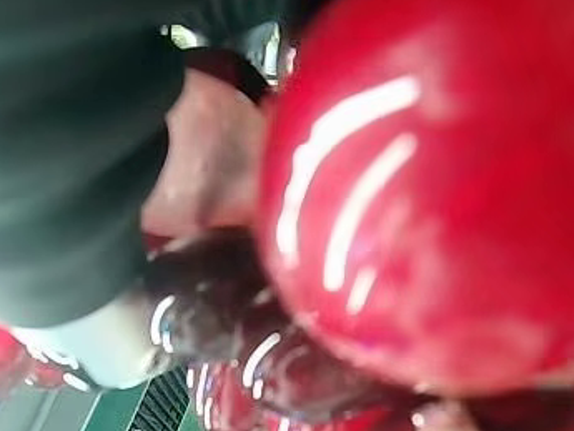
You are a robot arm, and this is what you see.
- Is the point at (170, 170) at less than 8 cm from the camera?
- No.
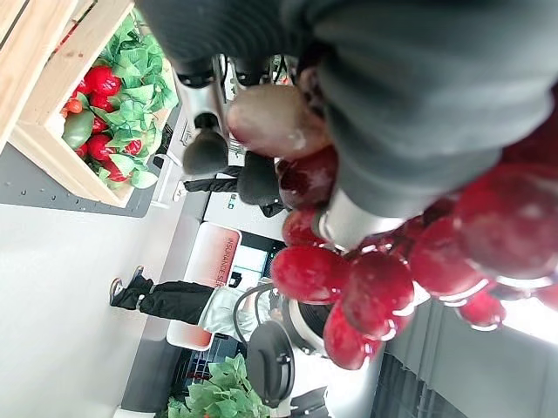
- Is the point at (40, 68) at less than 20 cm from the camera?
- No.
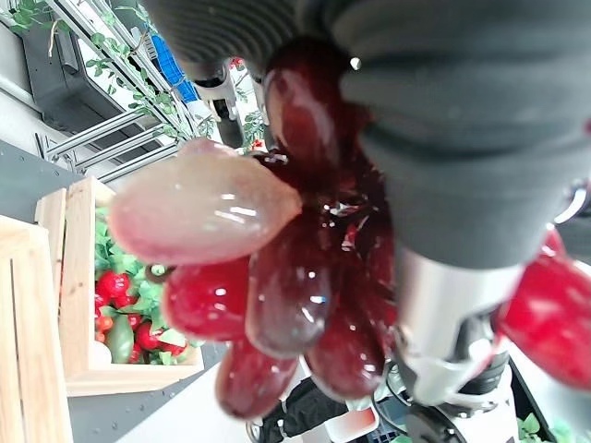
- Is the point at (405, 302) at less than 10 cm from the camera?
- Yes.
